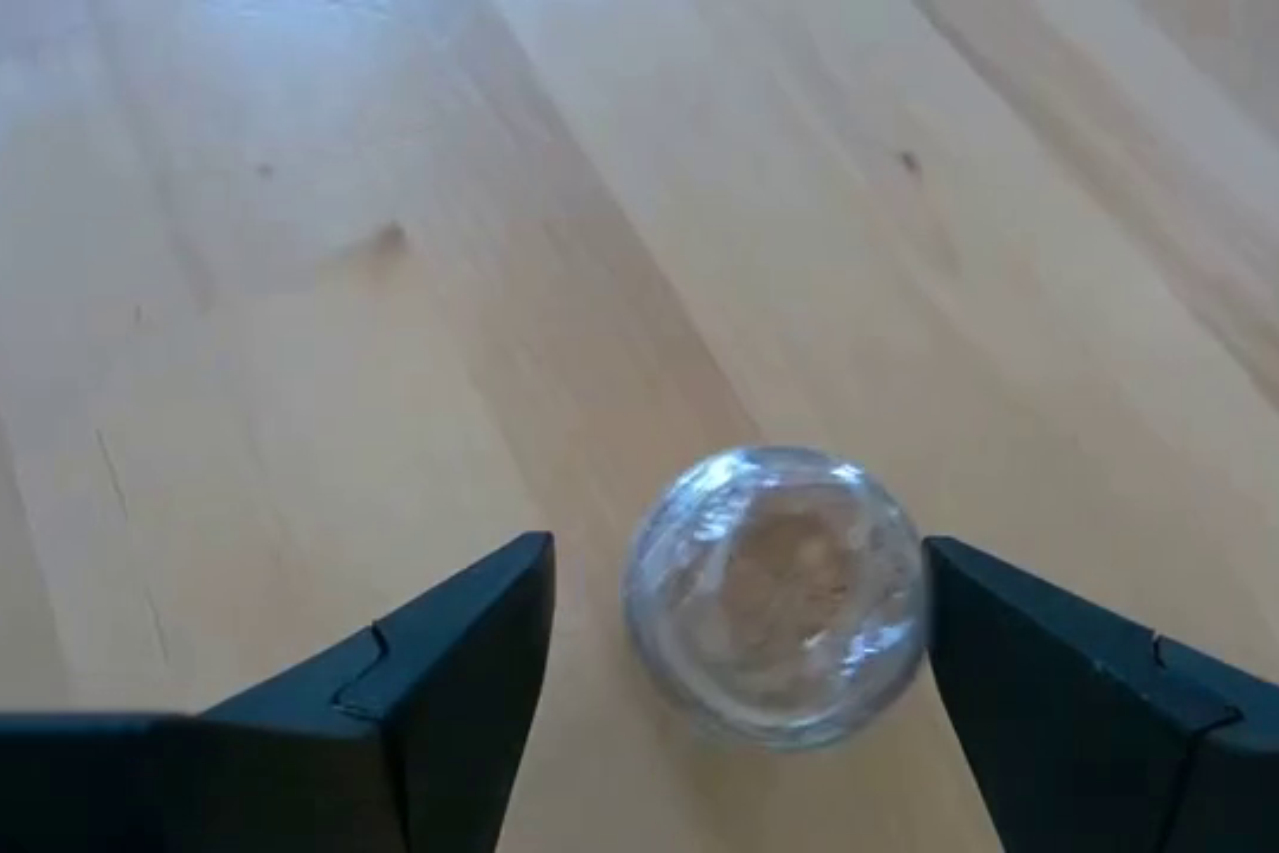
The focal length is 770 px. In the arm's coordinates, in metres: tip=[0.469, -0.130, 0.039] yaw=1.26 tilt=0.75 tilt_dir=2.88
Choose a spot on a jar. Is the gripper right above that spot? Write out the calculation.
Jar: pixel (775, 591)
Where the gripper would land: (733, 568)
Offset right in the picture ≈ 0.004 m
Offset up in the picture ≈ -0.006 m
Picture right, in the arm's axes = (cos(yaw), sin(yaw)) = (cos(1.26), sin(1.26)) = (0.306, 0.952)
Picture up, in the arm's axes = (-sin(yaw), cos(yaw)) = (-0.952, 0.306)
Move = offset right · picture right + offset up · picture up = 0.004 · (0.306, 0.952) + (-0.006) · (-0.952, 0.306) = (0.007, 0.002) m
New position = tip + move = (0.469, -0.130) + (0.007, 0.002) = (0.476, -0.128) m
Distance to move = √(0.007² + 0.002²) = 0.007 m
Lined up (within 0.02 m)? 0.007 < 0.02, so yes
